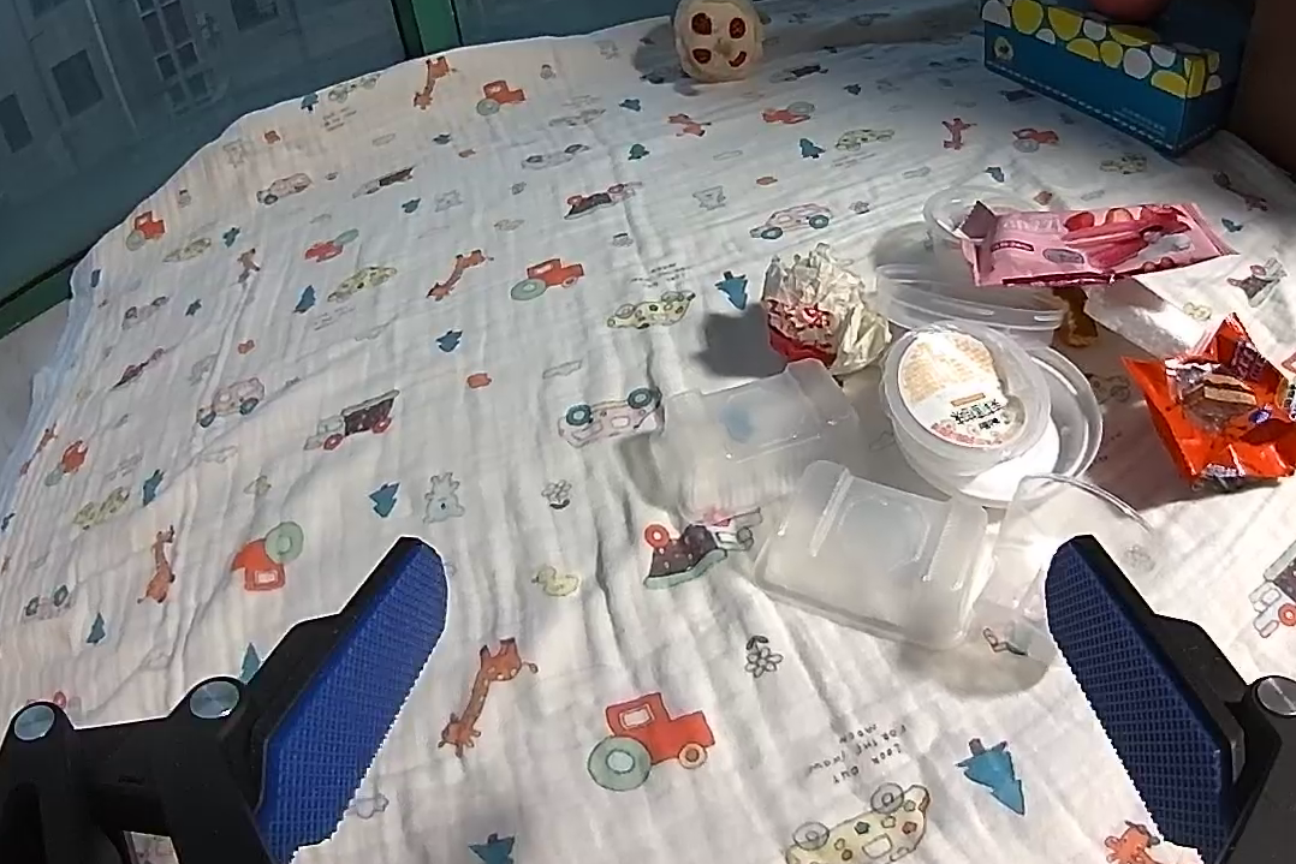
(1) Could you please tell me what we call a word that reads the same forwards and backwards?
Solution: A palindrome
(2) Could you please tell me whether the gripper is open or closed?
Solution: It is open
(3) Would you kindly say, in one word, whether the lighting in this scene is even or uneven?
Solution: Uneven
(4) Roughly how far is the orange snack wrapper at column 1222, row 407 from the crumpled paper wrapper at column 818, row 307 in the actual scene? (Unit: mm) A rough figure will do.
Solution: Approximately 188 millimeters
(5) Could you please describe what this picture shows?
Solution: A gripper with blue textured pads reaches over a white cloth printed with vehicles, giraffes and trees, where clear plastic containers and colourful wrappers lie in a pile near a blue box.
